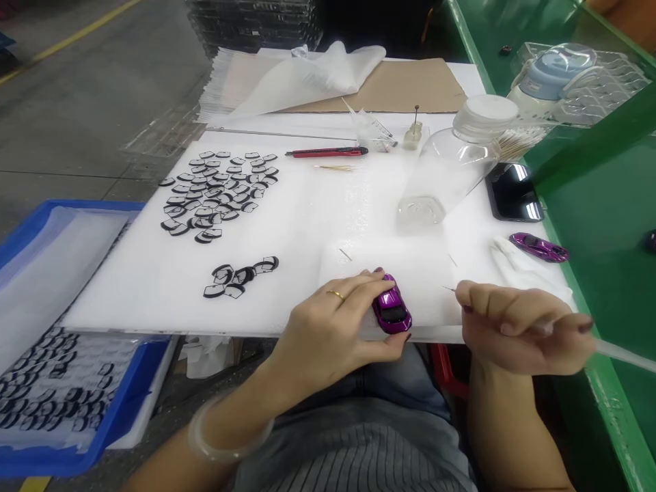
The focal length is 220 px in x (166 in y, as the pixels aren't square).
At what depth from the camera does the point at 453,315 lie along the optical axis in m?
0.206

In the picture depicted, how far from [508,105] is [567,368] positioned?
237 millimetres

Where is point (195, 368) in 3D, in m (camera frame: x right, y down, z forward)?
(-0.398, 0.502, 0.744)

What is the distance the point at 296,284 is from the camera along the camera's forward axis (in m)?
0.270

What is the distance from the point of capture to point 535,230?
0.280 m

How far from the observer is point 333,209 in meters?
0.320

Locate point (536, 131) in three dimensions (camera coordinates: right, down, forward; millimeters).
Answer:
(315, -229, 282)

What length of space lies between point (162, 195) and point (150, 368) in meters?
0.408

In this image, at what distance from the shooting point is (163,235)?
31.9 cm

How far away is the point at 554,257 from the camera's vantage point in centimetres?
24.7

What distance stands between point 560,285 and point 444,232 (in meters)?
0.167

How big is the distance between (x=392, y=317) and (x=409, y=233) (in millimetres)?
160

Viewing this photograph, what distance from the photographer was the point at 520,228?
282 millimetres

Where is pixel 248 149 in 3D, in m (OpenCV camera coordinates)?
(-0.130, -0.215, 0.394)

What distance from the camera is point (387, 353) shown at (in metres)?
0.171

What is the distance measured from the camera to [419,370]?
35.6cm
